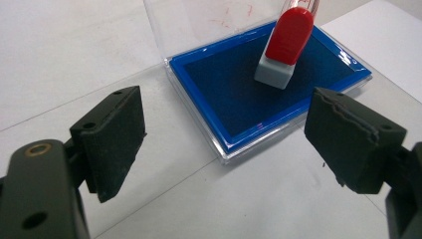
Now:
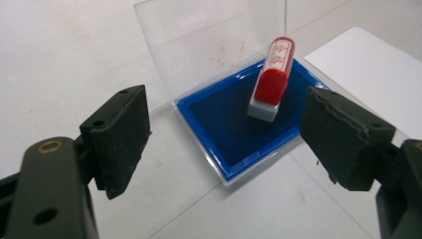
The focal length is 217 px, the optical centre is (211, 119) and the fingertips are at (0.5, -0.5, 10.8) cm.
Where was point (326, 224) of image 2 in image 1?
[346, 213]
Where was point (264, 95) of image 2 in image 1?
[278, 49]
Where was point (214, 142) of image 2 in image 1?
[213, 108]
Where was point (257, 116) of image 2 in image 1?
[266, 80]
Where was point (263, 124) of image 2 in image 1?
[273, 90]
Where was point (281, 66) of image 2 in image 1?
[306, 6]
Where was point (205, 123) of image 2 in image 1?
[203, 86]
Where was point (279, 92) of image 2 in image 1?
[298, 45]
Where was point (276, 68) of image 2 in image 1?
[299, 7]
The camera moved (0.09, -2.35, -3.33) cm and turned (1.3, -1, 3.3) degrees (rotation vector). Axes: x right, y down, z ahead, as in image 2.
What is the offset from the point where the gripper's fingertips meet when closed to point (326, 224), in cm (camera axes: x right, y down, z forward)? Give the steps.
Match in image 1: (346, 213)
Lens distortion: small
With the camera's turn undone = (346, 213) rotated by (-1.3, 1, -3.3) degrees = (358, 212)
Parallax in x = 358 - 326 = 32 px
Pixels from centre = 358 - 211 = 147 px
Depth = (focal length * move right - pixels from centre * move ahead) / parallax = (217 * 0.09 - 147 * (-3.33)) / 32 = (19.53 - (-489.51)) / 32 = 509.04 / 32 = 15.9 cm
Right of the camera ~ 8.6 cm
Down from the camera ~ 7.8 cm
From the fingertips = (right, down, depth) - fingertips = (8.6, 7.8, 15.9) - (0.5, -0.5, 10.8) = (8.1, 8.3, 5.1) cm
Between the fingers? no
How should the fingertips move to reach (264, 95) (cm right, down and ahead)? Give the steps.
Match in image 1: (278, 49)
Lens distortion: small
With the camera's turn undone = (278, 49) rotated by (-1.3, 1, -3.3) degrees = (278, 50)
Parallax in y = 50 - 95 = -45 px
Pixels from centre = 50 - 119 = -69 px
Depth = (focal length * move down - pixels from centre * move ahead) / parallax = (217 * (-2.35) - (-69) * (-3.33)) / (-45) = (-509.95 - 229.77) / (-45) = -739.72 / (-45) = 16.4 cm
Right of the camera = (x - centre x) * depth / focal length = (264 - 211) * 16.4 / 217 = 4.0 cm
Down from the camera = (y - centre y) * depth / focal length = (95 - 119) * 16.4 / 217 = -1.8 cm
From the fingertips = (right, down, depth) - fingertips = (4.0, -1.8, 16.4) - (0.5, -0.5, 10.8) = (3.5, -1.3, 5.6) cm
Between the fingers? no
